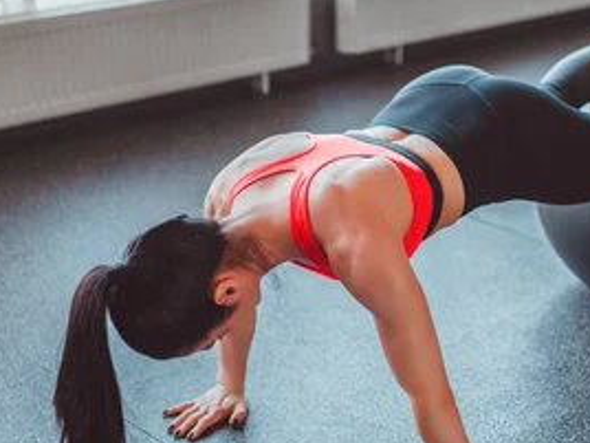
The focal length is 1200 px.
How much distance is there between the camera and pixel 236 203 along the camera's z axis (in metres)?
2.06

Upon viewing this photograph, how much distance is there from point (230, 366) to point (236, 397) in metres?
0.07

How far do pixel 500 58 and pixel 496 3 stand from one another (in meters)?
0.30

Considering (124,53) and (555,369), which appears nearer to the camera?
(555,369)

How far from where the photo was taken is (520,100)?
7.75 ft

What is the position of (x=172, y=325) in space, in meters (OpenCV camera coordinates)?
(-0.18, 0.15, 1.82)

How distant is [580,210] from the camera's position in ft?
9.20

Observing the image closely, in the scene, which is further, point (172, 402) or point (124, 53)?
point (124, 53)

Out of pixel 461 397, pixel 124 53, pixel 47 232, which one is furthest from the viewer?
pixel 124 53

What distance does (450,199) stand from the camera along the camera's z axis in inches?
86.1

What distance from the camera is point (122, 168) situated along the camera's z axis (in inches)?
161

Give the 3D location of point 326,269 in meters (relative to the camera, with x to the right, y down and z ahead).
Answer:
(0.05, 0.08, 2.02)

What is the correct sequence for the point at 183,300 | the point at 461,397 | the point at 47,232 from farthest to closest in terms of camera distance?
1. the point at 47,232
2. the point at 461,397
3. the point at 183,300

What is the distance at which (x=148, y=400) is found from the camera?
2664mm

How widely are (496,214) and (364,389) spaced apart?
1.18m

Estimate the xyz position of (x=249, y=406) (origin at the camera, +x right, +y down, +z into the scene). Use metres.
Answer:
(-0.10, 0.40, 2.62)

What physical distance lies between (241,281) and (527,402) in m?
0.97

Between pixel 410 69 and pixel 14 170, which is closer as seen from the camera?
pixel 14 170

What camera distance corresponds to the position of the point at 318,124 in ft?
14.8

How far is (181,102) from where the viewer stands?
4791 mm

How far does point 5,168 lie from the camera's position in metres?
4.11

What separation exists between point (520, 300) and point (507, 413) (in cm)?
58

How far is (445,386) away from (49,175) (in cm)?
241
